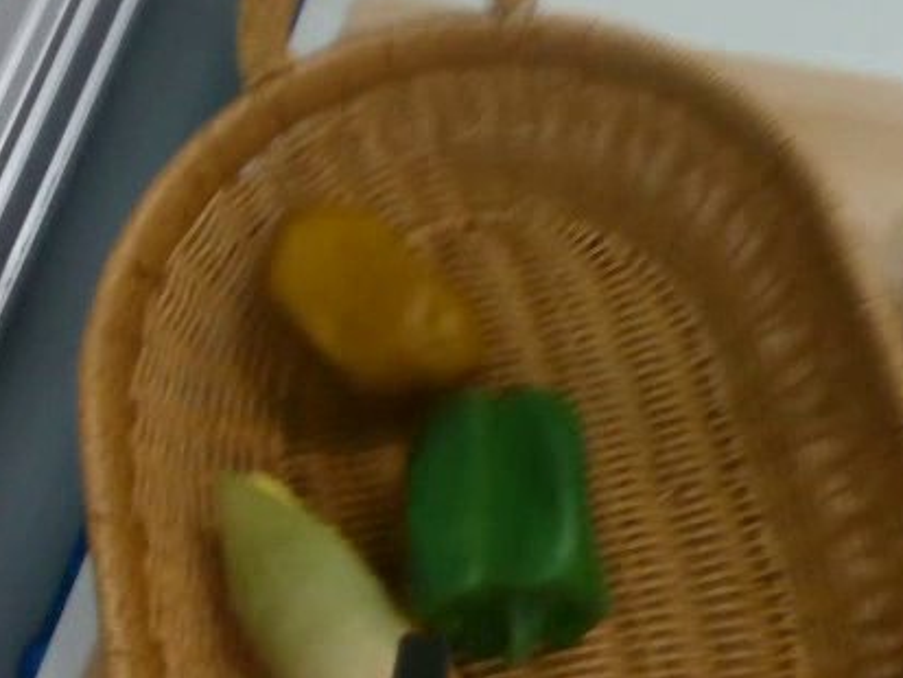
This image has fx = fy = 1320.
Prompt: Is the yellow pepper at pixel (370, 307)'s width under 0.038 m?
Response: No

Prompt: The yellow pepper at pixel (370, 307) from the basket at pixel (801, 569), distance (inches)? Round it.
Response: Roughly 7 in.

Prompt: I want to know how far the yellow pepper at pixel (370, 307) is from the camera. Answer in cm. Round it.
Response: I'd say 46 cm.

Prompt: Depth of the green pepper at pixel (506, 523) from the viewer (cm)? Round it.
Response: The camera is 42 cm from the green pepper at pixel (506, 523).

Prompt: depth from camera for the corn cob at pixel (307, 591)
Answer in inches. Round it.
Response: About 17 in.

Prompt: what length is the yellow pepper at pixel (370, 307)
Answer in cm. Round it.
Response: Estimated 8 cm.

